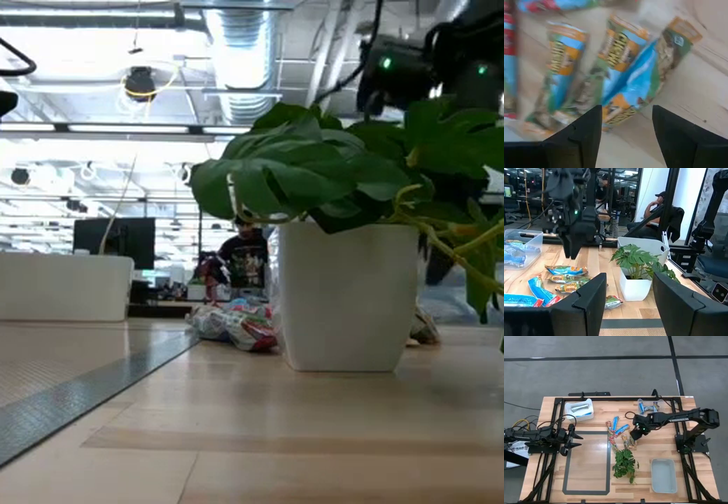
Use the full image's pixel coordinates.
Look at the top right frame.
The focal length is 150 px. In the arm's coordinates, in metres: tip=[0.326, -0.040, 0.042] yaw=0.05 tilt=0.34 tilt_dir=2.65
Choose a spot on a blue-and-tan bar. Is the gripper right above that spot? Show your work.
Blue-and-tan bar: pixel (639, 76)
Where the gripper would land: (636, 98)
Gap right in the image ≈ 0.001 m
Gap up in the image ≈ 0.019 m
Image right, in the arm's axes = (cos(yaw), sin(yaw)) = (cos(0.05), sin(0.05)) = (0.999, 0.050)
Image up, in the arm's axes = (-sin(yaw), cos(yaw)) = (-0.050, 0.999)
Move = gap right · image right + gap up · image up = 0.001 · (0.999, 0.050) + 0.019 · (-0.050, 0.999) = (0.000, 0.019) m
Goal = tip + move = (0.326, -0.040) + (0.000, 0.019) = (0.326, -0.021) m
Distance to move = √(0.000² + 0.019²) = 0.019 m
Lined up (within 0.02 m)? 0.019 < 0.02, so yes
